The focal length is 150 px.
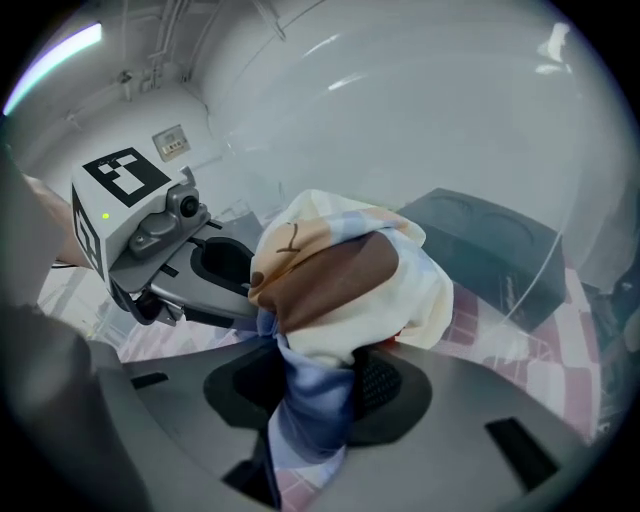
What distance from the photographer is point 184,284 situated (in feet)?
0.25

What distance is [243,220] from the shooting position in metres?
0.45

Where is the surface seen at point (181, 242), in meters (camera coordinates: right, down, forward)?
(-0.108, -0.013, 0.093)

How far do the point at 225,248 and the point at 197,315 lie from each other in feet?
0.21

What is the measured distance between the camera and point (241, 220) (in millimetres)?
457

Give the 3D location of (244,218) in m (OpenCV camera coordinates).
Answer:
(-0.247, -0.134, 0.460)

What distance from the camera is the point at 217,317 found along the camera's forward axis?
0.281 ft

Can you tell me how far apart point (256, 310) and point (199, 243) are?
7.4cm

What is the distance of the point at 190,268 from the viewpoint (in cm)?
8.7

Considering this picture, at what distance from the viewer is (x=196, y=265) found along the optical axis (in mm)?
91

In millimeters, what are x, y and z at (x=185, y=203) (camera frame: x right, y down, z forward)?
(-103, -43, 90)

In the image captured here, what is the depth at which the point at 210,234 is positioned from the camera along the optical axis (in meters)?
0.12

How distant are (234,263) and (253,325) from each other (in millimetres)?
67

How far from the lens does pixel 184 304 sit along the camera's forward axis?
73 millimetres

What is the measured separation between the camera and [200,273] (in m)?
0.09
